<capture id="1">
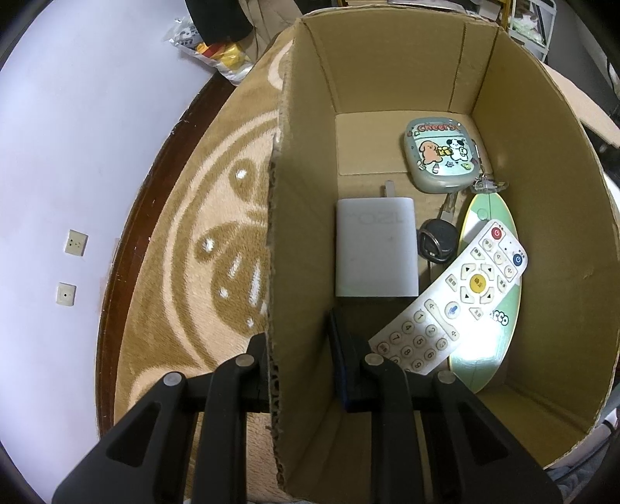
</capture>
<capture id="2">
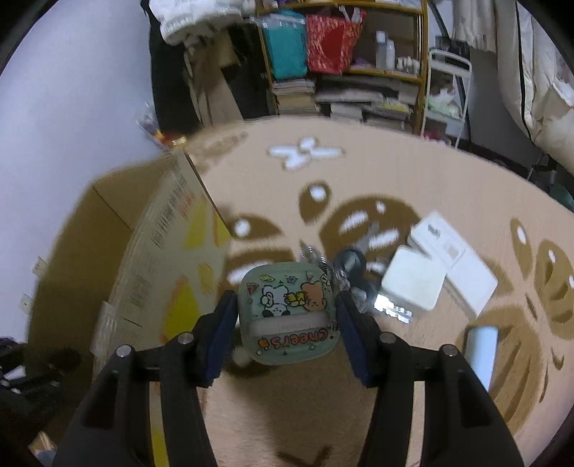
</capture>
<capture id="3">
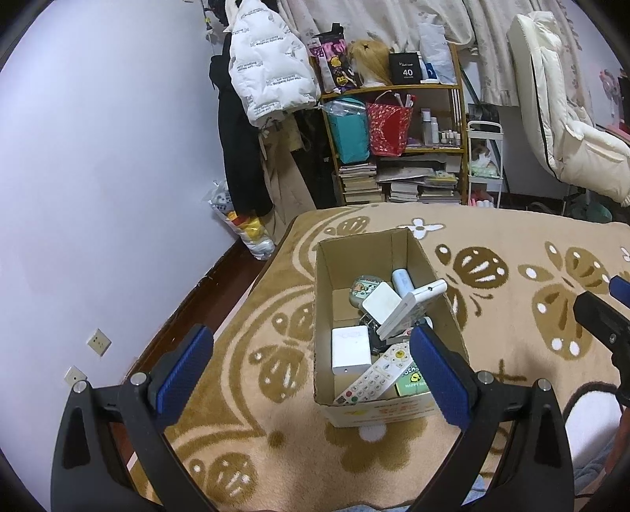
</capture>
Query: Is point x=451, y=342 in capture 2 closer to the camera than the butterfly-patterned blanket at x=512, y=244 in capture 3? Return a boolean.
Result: True
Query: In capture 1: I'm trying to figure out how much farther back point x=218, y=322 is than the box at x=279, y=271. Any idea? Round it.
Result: 12 cm.
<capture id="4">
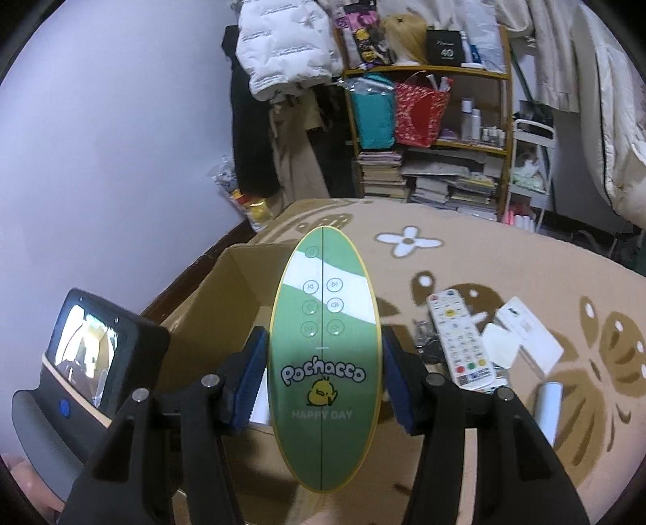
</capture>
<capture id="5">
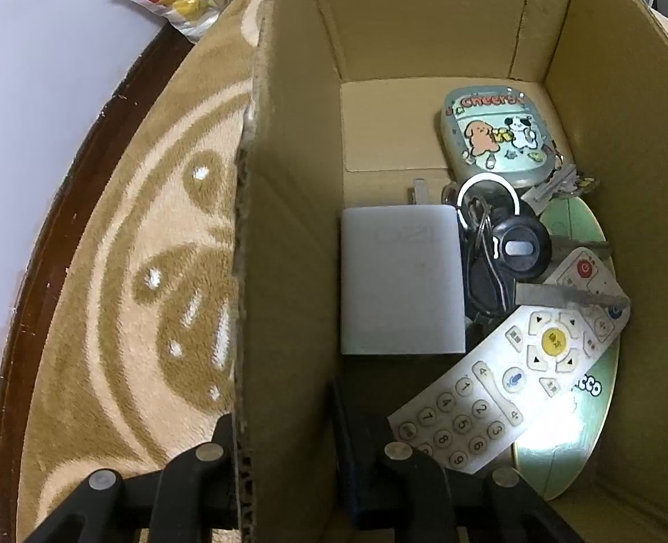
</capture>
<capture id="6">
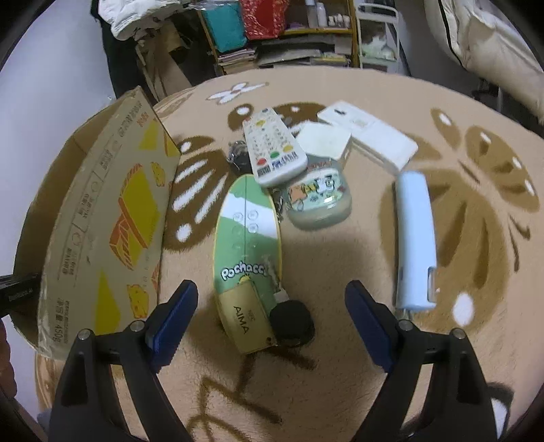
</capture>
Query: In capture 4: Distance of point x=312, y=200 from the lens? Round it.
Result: 62 cm.
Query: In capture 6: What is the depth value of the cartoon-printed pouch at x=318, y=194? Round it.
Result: 15 cm.
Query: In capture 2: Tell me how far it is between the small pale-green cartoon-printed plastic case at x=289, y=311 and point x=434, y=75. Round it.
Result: 111 cm.
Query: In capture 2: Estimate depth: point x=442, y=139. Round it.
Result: 81 cm.
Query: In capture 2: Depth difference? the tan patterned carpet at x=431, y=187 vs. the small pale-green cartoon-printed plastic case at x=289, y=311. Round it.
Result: 13 cm.
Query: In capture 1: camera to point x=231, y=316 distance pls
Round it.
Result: 19 cm.
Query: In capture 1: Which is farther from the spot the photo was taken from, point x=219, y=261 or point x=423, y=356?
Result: Point x=219, y=261.
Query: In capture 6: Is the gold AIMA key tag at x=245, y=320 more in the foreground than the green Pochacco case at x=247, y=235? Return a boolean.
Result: True
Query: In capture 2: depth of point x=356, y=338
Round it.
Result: 8 cm.
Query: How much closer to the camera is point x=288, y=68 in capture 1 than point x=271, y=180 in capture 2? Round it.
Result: 19 cm.
